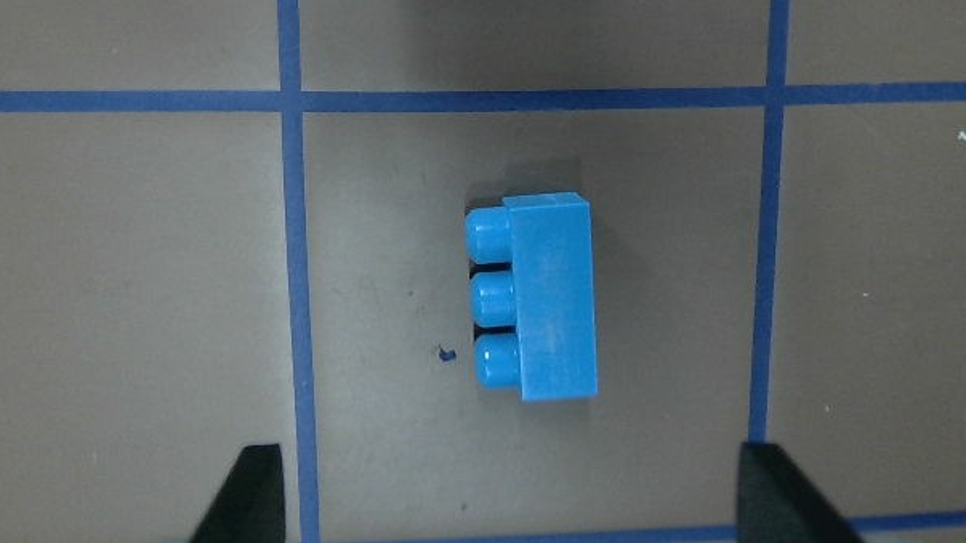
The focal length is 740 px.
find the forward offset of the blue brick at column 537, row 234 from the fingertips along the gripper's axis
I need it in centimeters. 18.1
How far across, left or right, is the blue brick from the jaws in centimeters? 2.2 to the right
